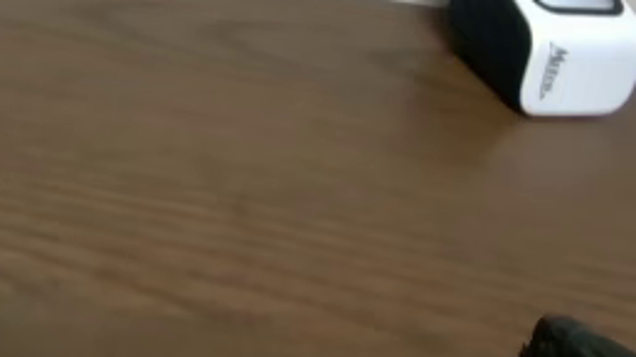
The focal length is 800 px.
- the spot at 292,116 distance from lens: 467 millimetres
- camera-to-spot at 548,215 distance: 458 millimetres
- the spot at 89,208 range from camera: 358 millimetres
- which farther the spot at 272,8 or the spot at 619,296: the spot at 272,8
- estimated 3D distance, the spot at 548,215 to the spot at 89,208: 242 millimetres
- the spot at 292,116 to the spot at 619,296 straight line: 182 millimetres
